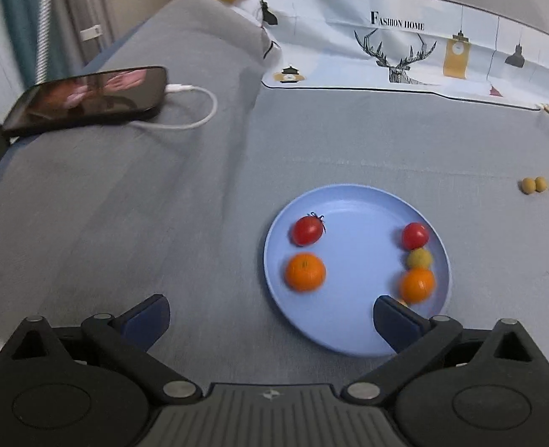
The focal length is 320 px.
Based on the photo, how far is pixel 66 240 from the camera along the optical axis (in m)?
0.170

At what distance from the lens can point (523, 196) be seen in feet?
1.305

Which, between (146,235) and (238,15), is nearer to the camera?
(146,235)

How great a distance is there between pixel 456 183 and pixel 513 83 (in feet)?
1.530

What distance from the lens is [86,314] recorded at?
0.160m

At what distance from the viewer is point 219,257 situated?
0.289m

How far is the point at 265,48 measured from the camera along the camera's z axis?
1.447 feet

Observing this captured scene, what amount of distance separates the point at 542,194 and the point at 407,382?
0.561m

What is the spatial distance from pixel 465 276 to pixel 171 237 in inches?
12.86

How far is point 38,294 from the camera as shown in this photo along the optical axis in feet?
0.480

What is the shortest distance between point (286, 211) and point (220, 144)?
10.2 cm

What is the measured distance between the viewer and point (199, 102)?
0.883ft

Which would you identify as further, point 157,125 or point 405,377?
point 157,125

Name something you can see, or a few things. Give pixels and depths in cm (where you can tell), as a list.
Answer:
- blue plate [349, 210]: 36.4 cm
- white charging cable [214, 105]
- printed deer-pattern cloth [410, 50]: 57.5 cm
- black phone [88, 97]: 22.8 cm

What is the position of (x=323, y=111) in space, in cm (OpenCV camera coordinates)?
(8.3, -19.0, 50.6)

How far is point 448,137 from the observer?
1.544 ft

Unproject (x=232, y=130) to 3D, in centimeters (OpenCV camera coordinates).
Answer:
(-5.0, -11.1, 36.1)

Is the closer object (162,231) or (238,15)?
(162,231)
